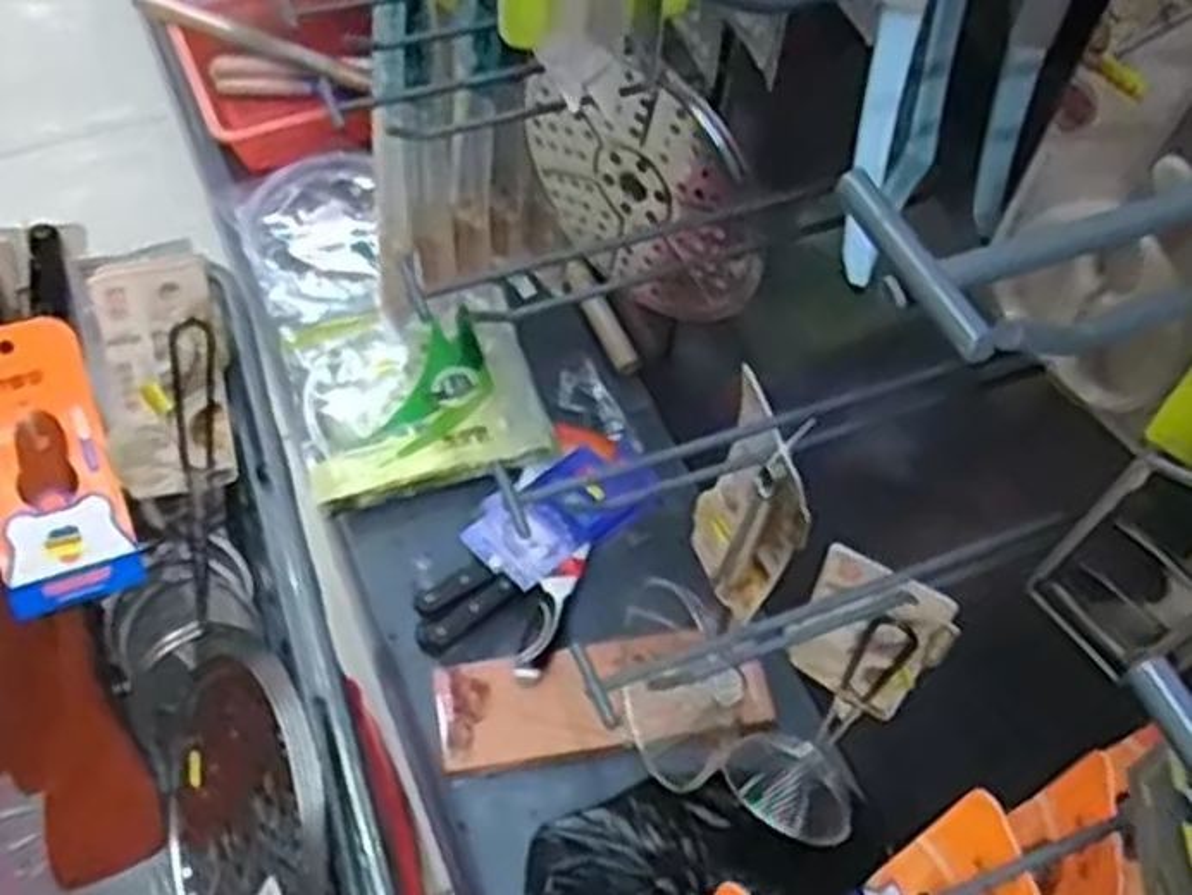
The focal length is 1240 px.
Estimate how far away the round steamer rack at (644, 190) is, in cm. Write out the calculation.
Edge pixels: (624, 95), (716, 321)
True size ≈ 17.5 cm
Apparent size = √((716 - 624)² + (321 - 95)²) = 244 px
Distance = focal length · true size / apparent size = 1240 · 17.5 / 244 = 88.9 cm
